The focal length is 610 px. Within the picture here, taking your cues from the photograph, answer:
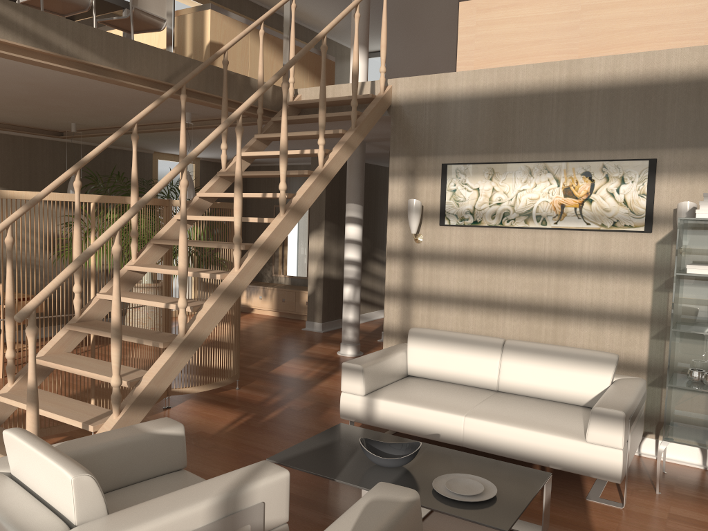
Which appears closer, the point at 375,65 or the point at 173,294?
the point at 173,294

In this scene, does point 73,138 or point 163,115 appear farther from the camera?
point 73,138

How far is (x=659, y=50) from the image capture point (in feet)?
13.2

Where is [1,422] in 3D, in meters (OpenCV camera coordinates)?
(-1.97, 0.87, 3.42)

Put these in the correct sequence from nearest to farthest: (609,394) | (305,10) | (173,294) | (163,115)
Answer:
(609,394) < (163,115) < (173,294) < (305,10)

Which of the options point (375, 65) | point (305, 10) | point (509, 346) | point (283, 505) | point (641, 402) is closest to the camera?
point (283, 505)

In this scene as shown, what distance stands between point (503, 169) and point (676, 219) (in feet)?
4.00

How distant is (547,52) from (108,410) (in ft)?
12.6

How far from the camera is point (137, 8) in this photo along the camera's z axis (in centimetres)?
503

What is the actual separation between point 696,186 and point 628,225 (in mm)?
467

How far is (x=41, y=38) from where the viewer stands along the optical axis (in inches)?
142

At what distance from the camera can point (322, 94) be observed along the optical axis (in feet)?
14.0

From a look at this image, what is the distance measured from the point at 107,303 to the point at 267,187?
632cm

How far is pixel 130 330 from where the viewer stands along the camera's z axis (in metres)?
3.60

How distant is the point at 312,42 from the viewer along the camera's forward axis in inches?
162

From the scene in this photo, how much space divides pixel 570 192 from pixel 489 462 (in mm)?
2101

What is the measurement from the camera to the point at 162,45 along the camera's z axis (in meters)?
6.47

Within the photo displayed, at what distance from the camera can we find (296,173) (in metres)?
4.31

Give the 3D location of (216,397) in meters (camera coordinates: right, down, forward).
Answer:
(-1.17, 1.11, 5.18)

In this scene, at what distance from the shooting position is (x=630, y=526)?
124 inches

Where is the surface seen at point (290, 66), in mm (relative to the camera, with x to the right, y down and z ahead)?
(-406, -1281, 3937)

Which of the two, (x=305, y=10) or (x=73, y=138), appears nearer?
(x=73, y=138)

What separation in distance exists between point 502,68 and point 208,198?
2.41m
